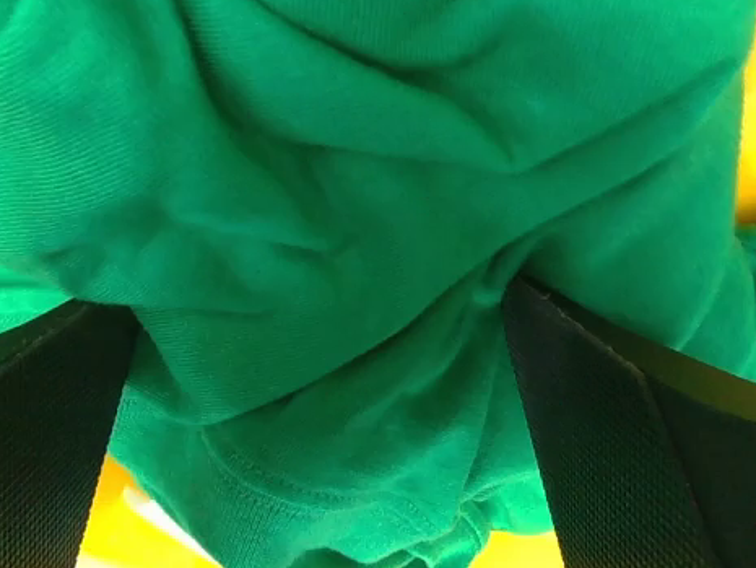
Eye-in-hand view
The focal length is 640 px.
Fingertips: closer than 4 centimetres to the green cloth @ (x=269, y=78)?
A: No
B: Yes
A

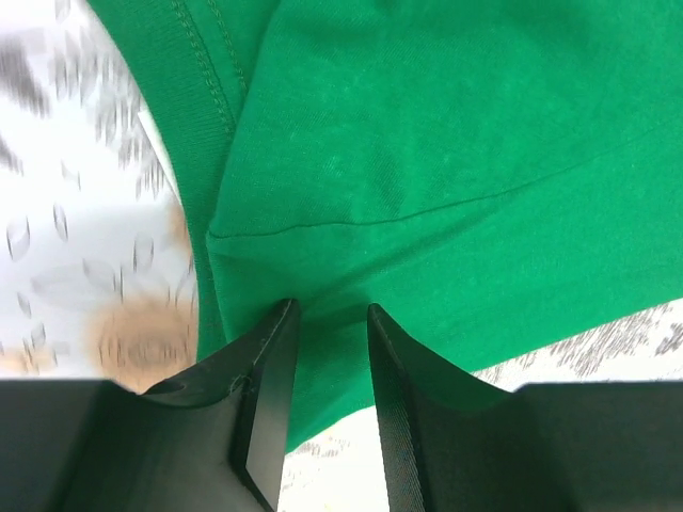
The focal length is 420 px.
Fingertips: closer than 3.1 centimetres to the green cloth @ (x=461, y=164)?
A: No
B: Yes
A

